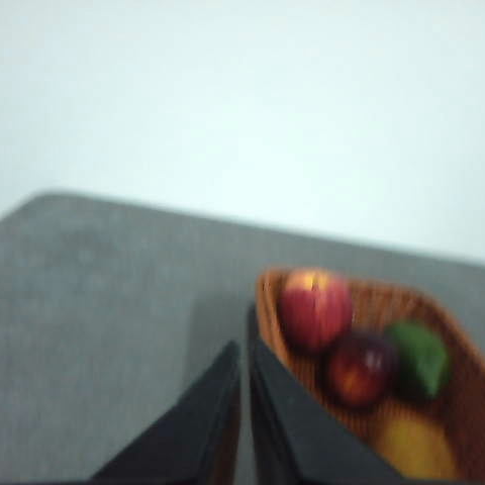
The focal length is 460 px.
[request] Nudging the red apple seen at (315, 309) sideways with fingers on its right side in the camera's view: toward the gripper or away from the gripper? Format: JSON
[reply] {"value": "toward the gripper"}
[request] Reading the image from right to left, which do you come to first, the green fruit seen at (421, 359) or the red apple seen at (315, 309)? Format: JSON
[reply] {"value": "the green fruit"}
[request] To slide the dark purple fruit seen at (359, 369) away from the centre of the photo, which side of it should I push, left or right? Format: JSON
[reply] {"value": "left"}
